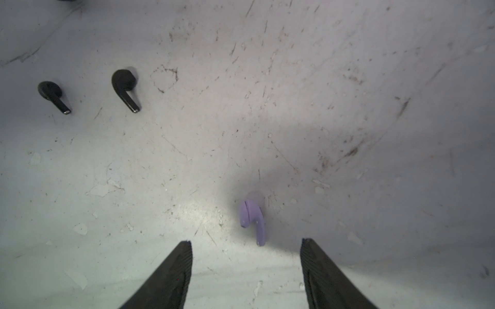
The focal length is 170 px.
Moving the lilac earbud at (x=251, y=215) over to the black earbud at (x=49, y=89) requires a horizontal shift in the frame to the left.
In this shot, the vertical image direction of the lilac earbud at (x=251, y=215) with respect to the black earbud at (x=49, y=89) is down.
